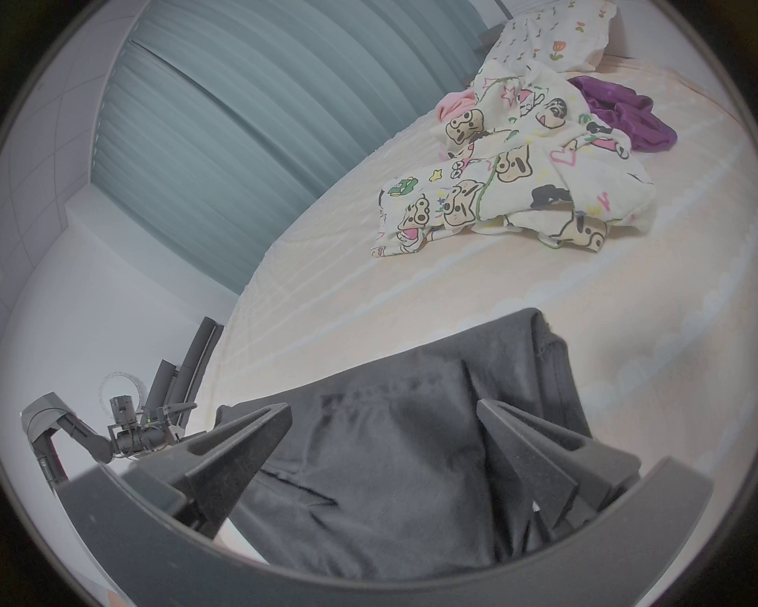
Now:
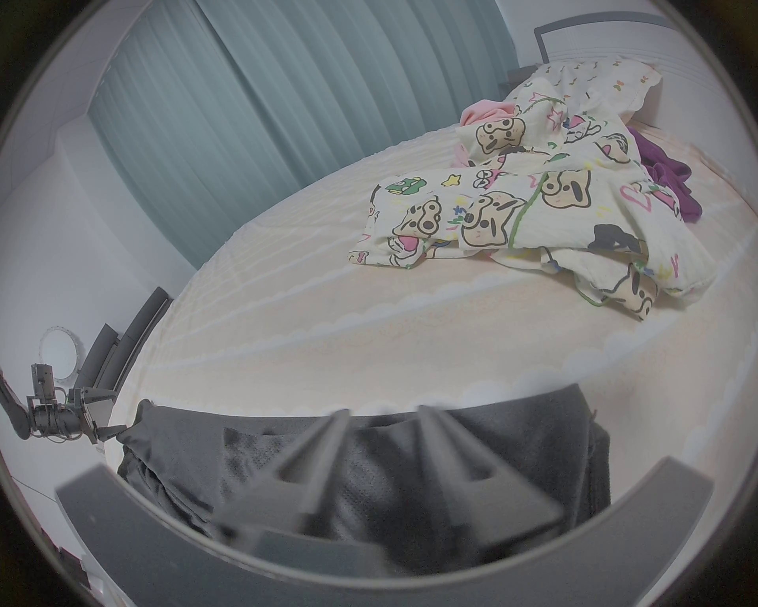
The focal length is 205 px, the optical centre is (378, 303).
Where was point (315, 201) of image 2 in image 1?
[332, 209]
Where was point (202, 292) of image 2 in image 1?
[253, 309]
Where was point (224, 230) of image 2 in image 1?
[255, 253]
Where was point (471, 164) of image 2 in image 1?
[451, 155]
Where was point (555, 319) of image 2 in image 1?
[520, 265]
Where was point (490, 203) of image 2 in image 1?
[460, 191]
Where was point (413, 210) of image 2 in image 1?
[409, 208]
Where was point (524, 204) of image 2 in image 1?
[483, 186]
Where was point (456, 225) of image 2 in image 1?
[441, 213]
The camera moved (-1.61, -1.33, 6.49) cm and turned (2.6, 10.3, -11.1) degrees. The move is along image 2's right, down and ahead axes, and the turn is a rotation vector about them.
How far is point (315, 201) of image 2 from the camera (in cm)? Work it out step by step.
In image 1: (332, 209)
Lens distortion: too large to triangulate
Depth by eye ≈ 57.5 cm
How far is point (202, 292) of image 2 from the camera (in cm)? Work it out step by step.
In image 1: (253, 309)
Lens distortion: too large to triangulate
Depth by eye ≈ 51.8 cm
